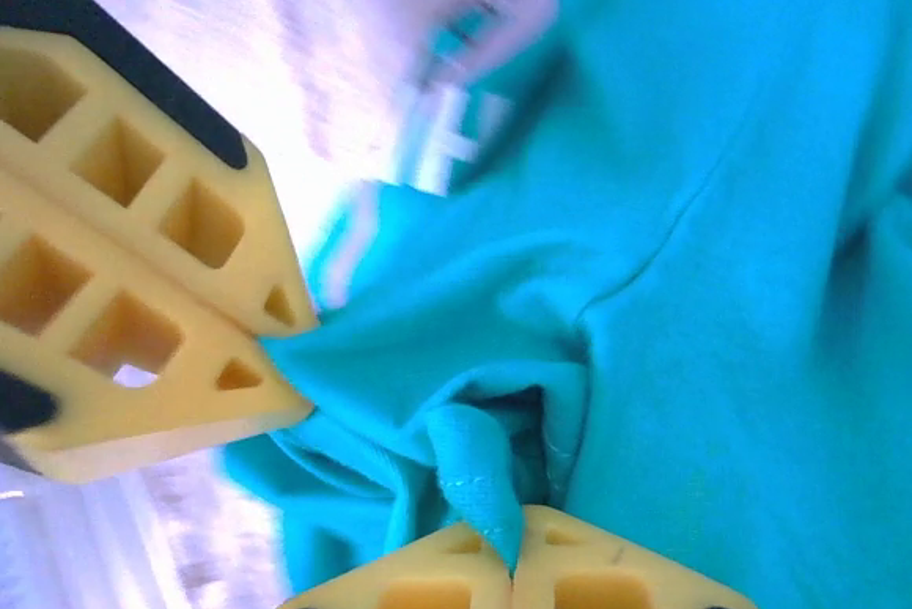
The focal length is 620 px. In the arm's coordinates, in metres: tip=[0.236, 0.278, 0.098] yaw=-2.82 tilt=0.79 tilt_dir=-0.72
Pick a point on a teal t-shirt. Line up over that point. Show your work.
Teal t-shirt: pixel (700, 320)
Going straight down, the gripper lands at: (606, 512)
Error right in the image ≈ 0.020 m
Error up in the image ≈ 0.042 m
Image right, in the arm's axes = (cos(yaw), sin(yaw)) = (cos(-2.82), sin(-2.82)) = (-0.949, -0.316)
Image up, in the arm's axes = (-sin(yaw), cos(yaw)) = (0.316, -0.949)
Move = error right × image right + error up × image up = 0.020 × (-0.949, -0.316) + 0.042 × (0.316, -0.949) = (-0.006, -0.046) m
Target = tip + move = (0.236, 0.278) + (-0.006, -0.046) = (0.230, 0.232) m
Length of the move = √((-0.006)² + (-0.046)²) = 0.046 m
Lined up already (within 0.02 m)? 0.046 ≥ 0.02, so no
